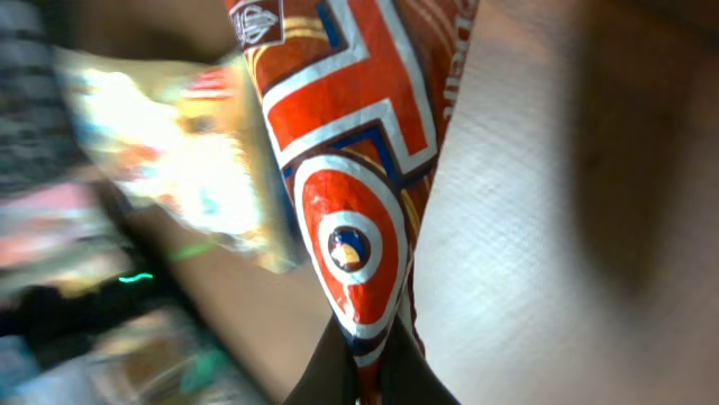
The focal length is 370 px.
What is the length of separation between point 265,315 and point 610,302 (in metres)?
0.255

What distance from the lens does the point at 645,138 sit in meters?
0.107

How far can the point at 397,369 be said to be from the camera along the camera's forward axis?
6.3 centimetres

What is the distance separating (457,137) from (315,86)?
0.095 m

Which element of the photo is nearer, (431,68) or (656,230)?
(431,68)

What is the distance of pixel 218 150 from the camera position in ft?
0.662

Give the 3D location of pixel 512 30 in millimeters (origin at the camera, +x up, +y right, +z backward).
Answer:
(56, 51, -119)

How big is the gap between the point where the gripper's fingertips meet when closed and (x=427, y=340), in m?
0.117

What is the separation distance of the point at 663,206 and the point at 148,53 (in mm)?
328

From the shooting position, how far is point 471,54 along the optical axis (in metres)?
0.130

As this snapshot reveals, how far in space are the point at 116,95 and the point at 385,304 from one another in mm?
249

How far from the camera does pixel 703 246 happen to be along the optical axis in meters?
0.106

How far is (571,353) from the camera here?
14.6cm

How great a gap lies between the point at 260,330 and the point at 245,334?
1.43 inches

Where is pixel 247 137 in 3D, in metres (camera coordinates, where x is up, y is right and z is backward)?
(0.034, -0.058, -0.196)

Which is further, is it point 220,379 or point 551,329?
point 220,379

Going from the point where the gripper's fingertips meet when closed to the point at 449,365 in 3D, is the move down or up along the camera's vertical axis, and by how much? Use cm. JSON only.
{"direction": "down", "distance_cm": 5.2}

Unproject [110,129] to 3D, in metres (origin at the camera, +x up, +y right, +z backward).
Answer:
(0.050, -0.174, -0.257)

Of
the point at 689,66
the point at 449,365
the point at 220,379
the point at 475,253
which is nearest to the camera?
the point at 689,66

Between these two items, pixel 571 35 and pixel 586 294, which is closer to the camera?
pixel 571 35

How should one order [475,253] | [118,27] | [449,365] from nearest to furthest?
[475,253] → [449,365] → [118,27]

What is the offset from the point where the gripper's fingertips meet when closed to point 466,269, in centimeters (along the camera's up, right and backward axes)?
(0.4, 5.0, -7.0)

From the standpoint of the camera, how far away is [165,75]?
221 millimetres

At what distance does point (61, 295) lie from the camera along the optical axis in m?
0.397

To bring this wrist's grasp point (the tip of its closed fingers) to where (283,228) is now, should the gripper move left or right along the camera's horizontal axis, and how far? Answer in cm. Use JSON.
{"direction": "left", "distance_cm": 4.5}

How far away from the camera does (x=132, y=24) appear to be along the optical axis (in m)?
0.280
